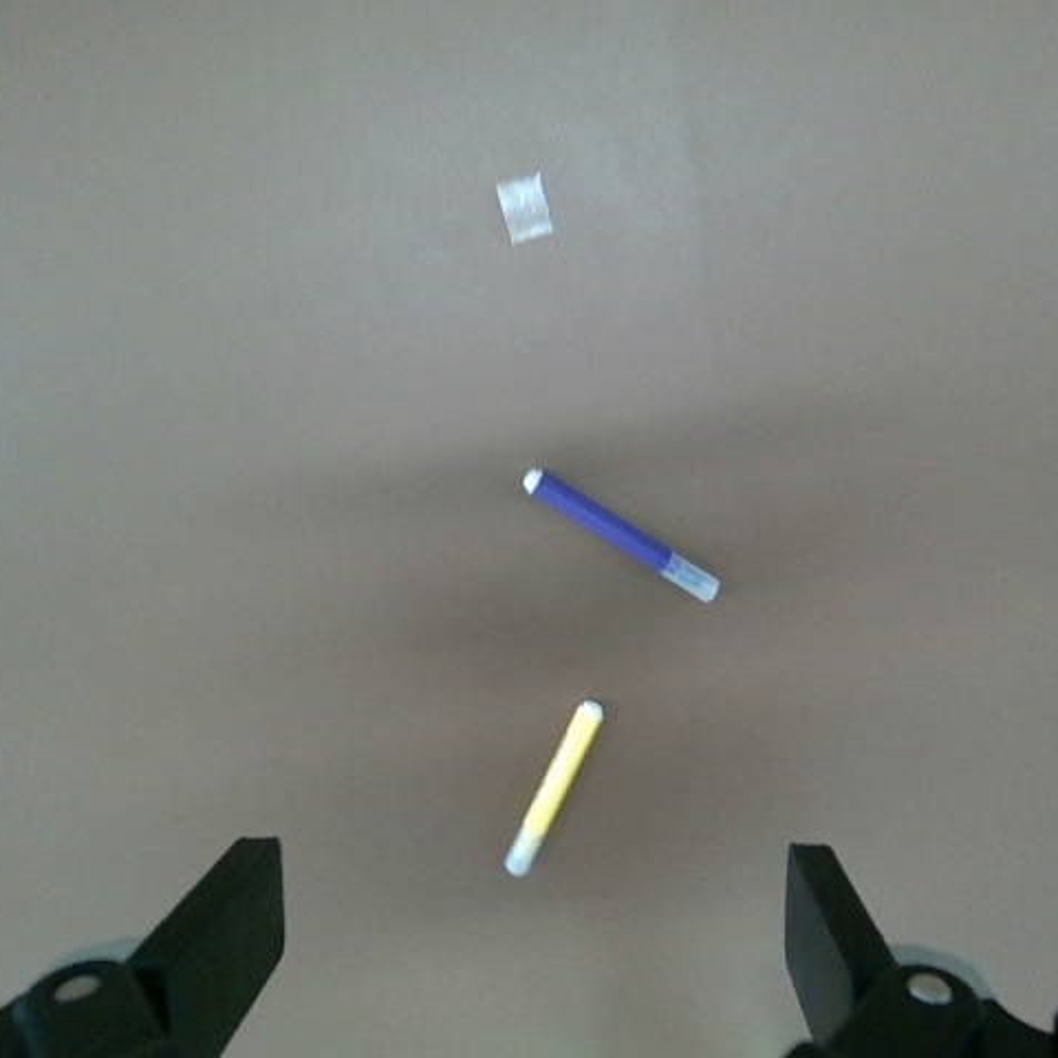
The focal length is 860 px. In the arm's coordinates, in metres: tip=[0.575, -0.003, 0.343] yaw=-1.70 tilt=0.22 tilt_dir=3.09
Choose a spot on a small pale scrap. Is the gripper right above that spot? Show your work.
Small pale scrap: at (523, 197)
Spot straight below the gripper: (561, 463)
Error right in the picture: about -0.017 m
Error up in the picture: about 0.147 m
Picture right, in the arm's axes = (cos(yaw), sin(yaw)) = (cos(-1.70), sin(-1.70)) = (-0.129, -0.992)
Picture up, in the arm's axes = (-sin(yaw), cos(yaw)) = (0.992, -0.129)
Move = error right * picture right + error up * picture up = -0.017 * (-0.129, -0.992) + 0.147 * (0.992, -0.129) = (0.148, -0.002) m
Target = tip + move = (0.575, -0.003) + (0.148, -0.002) = (0.723, -0.005) m
Distance to move = sqrt(0.148^2 + (-0.002)^2) = 0.148 m
Lined up (within 0.02 m)? 0.148 >= 0.02, so no
